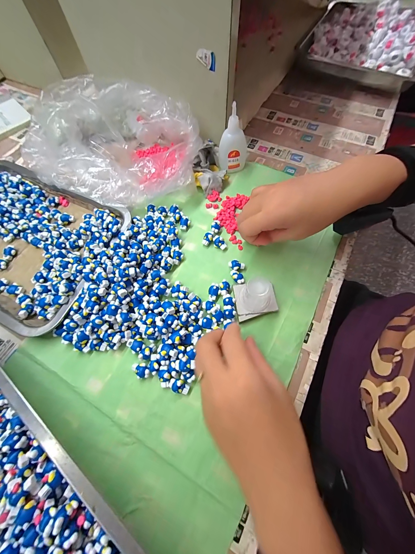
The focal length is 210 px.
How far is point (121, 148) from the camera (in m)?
0.289
